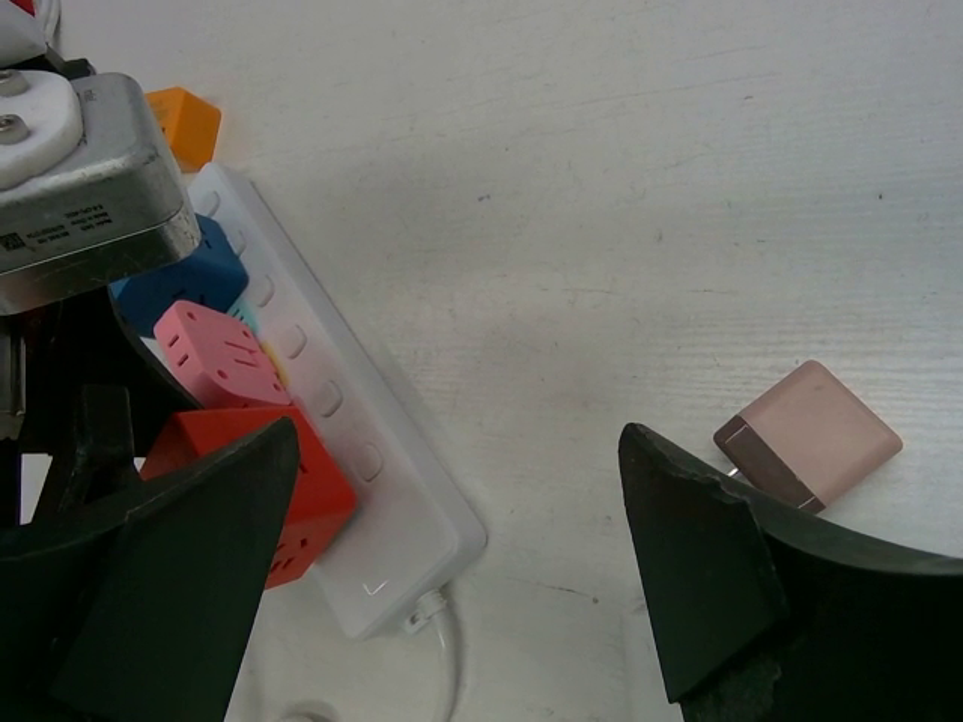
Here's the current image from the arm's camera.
Input: If a horizontal line sweeps down the photo from its top edge, which would it touch first, the white power strip at (x=416, y=533) or the pink adapter at (x=215, y=357)? Answer in JSON.
Output: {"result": "the pink adapter"}
Input: Viewed from the camera, which direction does the pink adapter at (x=215, y=357) move if it trades places with the white power strip at (x=416, y=533): left or right? Answer in JSON.
Output: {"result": "right"}
Input: Which side of the image centre is crowded by the pink adapter at (x=215, y=357), left or right? Answer in JSON.
Output: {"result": "left"}
